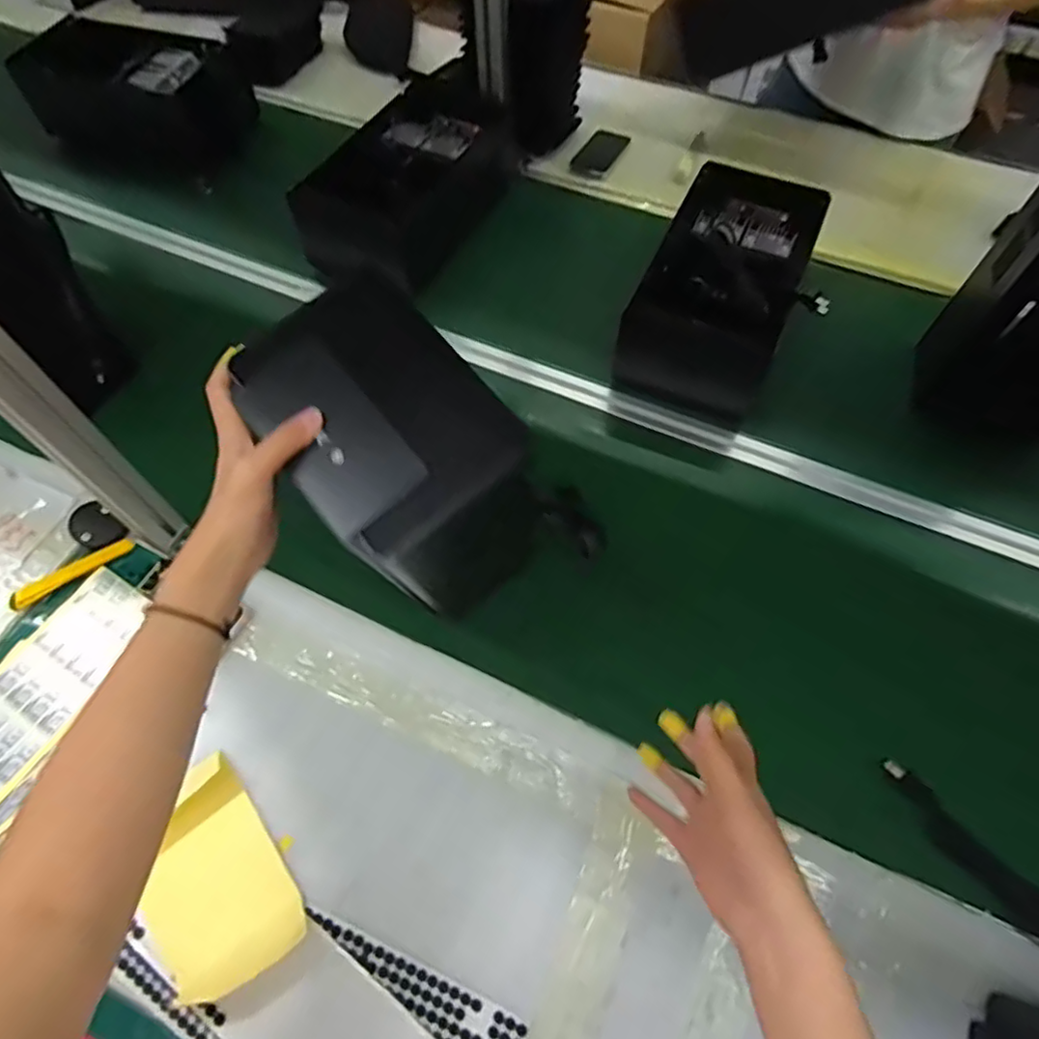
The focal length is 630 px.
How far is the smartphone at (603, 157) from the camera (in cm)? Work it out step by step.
Edge pixels: (617, 133), (579, 176)
True size across the line of sight: about 10.5 cm
Apparent size = sqrt((617 - 579)^2 + (176 - 133)^2) = 57 px
Depth = focal length * true size / apparent size = 630 * 10.5 / 57 = 116.1 cm
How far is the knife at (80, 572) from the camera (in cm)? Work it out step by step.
Edge pixels: (9, 605), (131, 539)
True size across the line of sight: about 16.6 cm
Apparent size = sqrt((131 - 9)^2 + (605 - 539)^2) = 139 px
Depth = focal length * true size / apparent size = 630 * 16.6 / 139 = 75.2 cm
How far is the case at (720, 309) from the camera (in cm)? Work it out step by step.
Edge pixels: (793, 182), (672, 405)
True size across the line of sight: about 35.9 cm
Apparent size = sqrt((793 - 672)^2 + (405 - 182)^2) = 254 px
Depth = focal length * true size / apparent size = 630 * 35.9 / 254 = 89.0 cm
